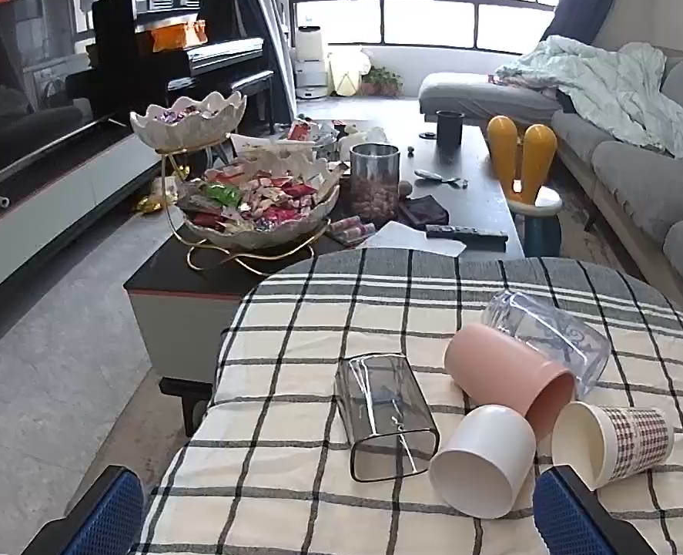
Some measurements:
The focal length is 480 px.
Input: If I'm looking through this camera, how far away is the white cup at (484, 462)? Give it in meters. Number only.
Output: 0.282
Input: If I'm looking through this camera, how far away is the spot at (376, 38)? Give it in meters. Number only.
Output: 4.317
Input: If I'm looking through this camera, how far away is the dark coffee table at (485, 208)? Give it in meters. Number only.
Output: 1.009
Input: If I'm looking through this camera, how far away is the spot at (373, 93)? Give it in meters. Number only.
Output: 4.508
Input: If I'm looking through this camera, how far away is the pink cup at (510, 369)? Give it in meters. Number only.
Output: 0.359
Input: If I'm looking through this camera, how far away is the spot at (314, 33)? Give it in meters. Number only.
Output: 4.273
